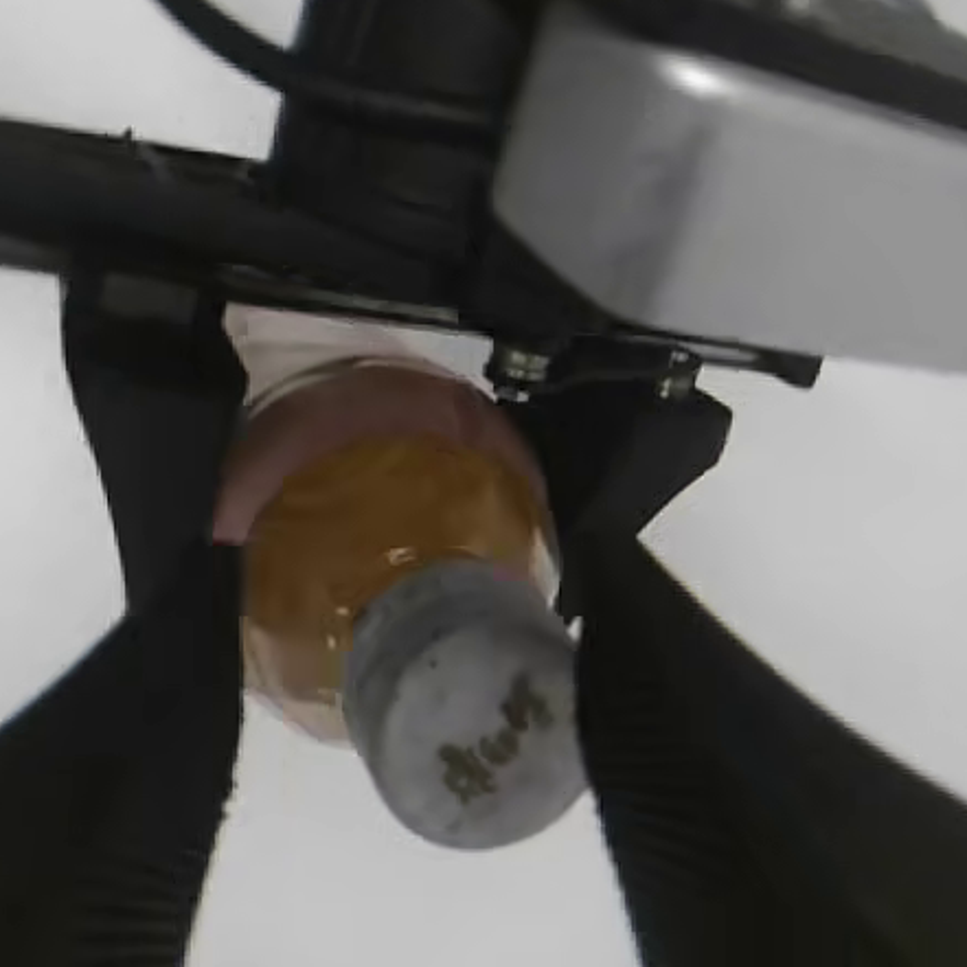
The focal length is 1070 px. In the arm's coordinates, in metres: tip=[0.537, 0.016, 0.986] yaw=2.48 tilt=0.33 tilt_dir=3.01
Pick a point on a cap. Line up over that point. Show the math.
Cap: at (463, 731)
Going straight down, the gripper lands at: (418, 627)
Gap right in the picture ~ 0.003 m
Gap up in the picture ~ -0.009 m
Picture right, in the arm's axes = (cos(yaw), sin(yaw)) = (cos(2.48), sin(2.48)) = (-0.789, 0.614)
Picture up, in the arm's axes = (-sin(yaw), cos(yaw)) = (-0.614, -0.789)
Move = gap right * picture right + gap up * picture up = 0.003 * (-0.789, 0.614) + (-0.009) * (-0.614, -0.789) = (0.003, 0.009) m
Target = tip + move = (0.537, 0.016) + (0.003, 0.009) = (0.540, 0.025) m
Length of the move = sqrt(0.003**2 + 0.009**2) = 0.009 m
Lined up before moving (within 0.02 m)? 0.009 < 0.02, so yes
